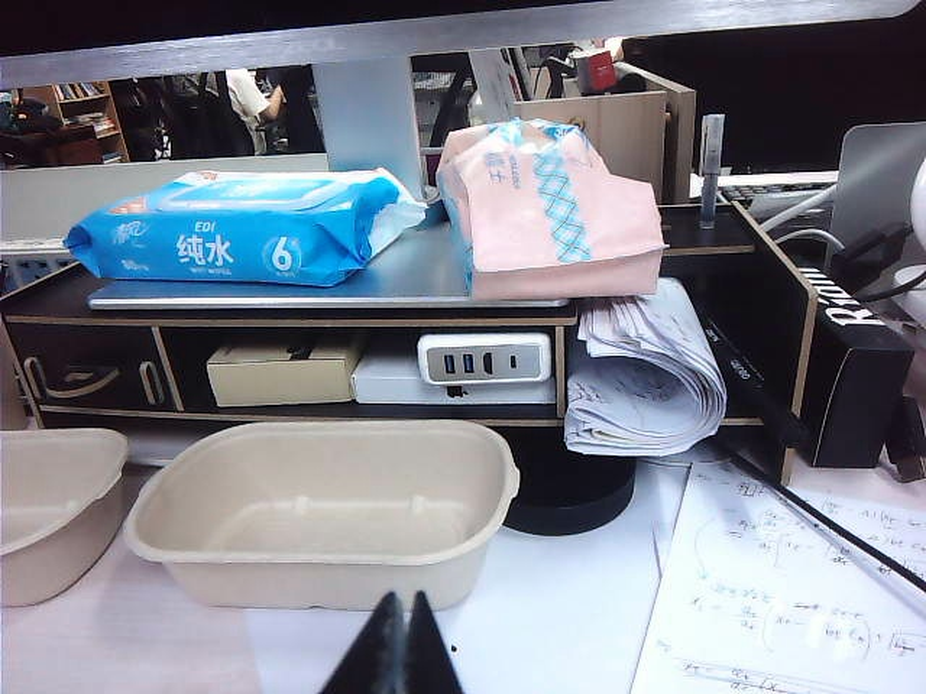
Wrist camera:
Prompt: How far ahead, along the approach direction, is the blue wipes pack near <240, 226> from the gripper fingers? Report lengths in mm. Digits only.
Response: 308

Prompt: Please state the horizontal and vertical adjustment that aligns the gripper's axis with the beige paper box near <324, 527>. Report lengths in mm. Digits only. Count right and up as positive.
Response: -79, -204

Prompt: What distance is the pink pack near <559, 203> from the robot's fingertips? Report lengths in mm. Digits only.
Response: 284

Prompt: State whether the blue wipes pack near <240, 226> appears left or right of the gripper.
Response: left

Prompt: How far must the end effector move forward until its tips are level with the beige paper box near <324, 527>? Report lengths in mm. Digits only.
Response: 203

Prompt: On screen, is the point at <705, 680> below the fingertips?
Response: yes

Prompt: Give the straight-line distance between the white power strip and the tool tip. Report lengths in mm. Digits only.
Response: 286

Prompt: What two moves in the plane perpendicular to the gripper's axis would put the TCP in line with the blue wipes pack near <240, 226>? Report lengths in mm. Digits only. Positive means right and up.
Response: -135, -64

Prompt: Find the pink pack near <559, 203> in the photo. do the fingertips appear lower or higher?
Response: lower

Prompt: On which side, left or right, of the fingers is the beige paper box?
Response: left

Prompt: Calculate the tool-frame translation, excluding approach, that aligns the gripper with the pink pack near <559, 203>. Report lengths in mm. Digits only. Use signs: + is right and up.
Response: 50, -37

